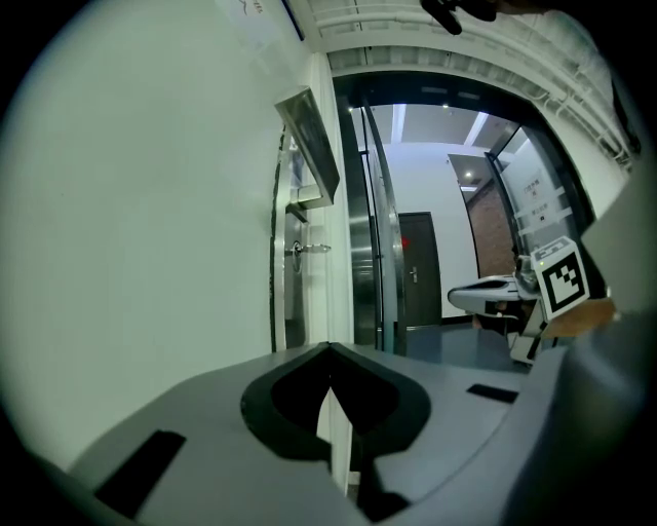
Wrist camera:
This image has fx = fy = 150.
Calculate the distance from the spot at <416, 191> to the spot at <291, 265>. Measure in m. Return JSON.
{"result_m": 3.797}

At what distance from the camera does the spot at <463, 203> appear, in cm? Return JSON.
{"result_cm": 268.2}

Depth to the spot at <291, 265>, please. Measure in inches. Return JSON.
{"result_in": 6.5}

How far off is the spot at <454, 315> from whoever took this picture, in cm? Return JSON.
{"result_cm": 248.6}

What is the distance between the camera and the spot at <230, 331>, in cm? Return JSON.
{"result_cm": 9.5}

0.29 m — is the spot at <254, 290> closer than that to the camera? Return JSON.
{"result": true}

